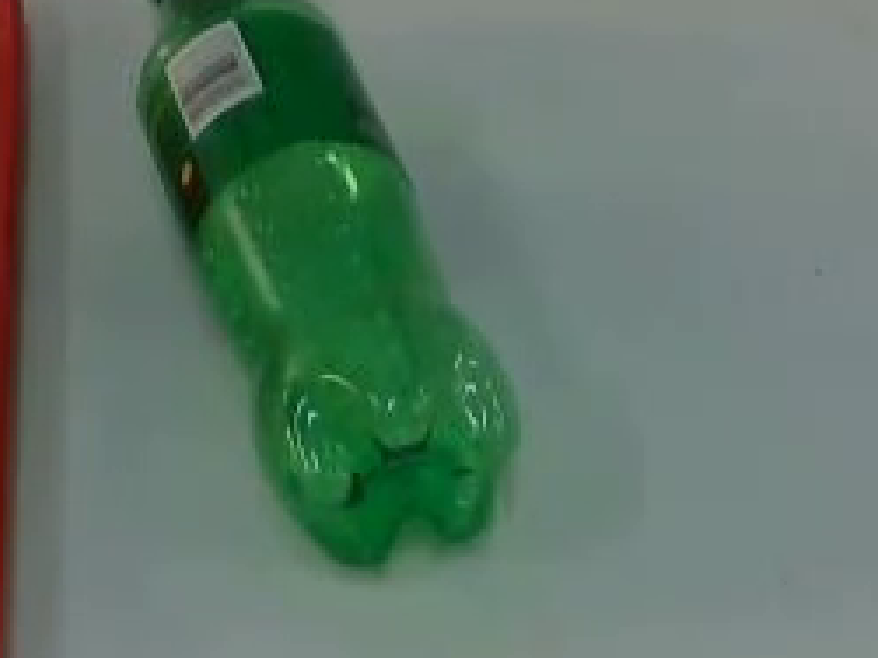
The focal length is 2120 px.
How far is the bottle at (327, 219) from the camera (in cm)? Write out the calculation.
Physical size ≈ 5.5 cm
Edge pixels: (208, 278), (406, 182)
Apparent size = √((406 − 208)² + (278 − 182)²) = 220 px
Distance from the camera = focal length × physical size / apparent size = 2120 × 5.5 / 220 = 53.0 cm
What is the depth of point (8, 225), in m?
0.598
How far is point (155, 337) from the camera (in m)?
0.576
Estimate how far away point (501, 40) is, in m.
0.656
